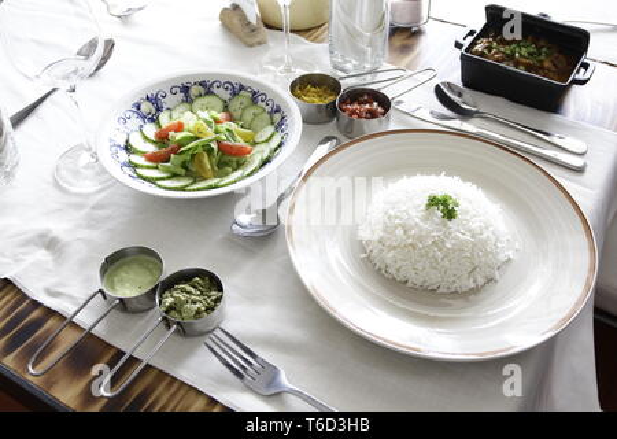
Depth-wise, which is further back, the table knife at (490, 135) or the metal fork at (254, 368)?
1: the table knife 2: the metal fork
1

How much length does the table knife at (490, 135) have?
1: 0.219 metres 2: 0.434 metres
1

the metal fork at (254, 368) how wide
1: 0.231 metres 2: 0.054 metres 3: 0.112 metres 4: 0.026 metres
4

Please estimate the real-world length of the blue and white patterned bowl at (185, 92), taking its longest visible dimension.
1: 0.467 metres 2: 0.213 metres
2

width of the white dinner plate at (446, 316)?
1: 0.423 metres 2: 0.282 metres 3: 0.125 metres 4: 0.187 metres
2

